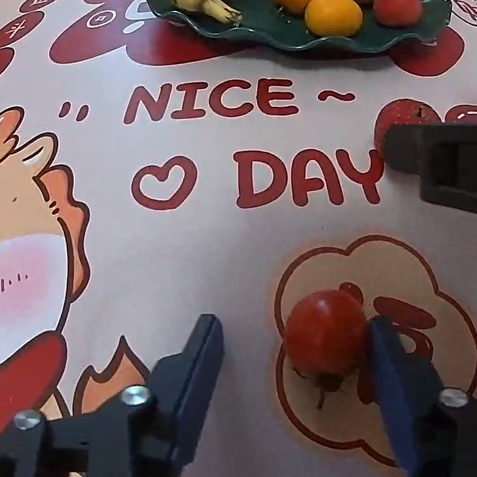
How wide does the tomato measure? Give it in m. Number only.
0.025
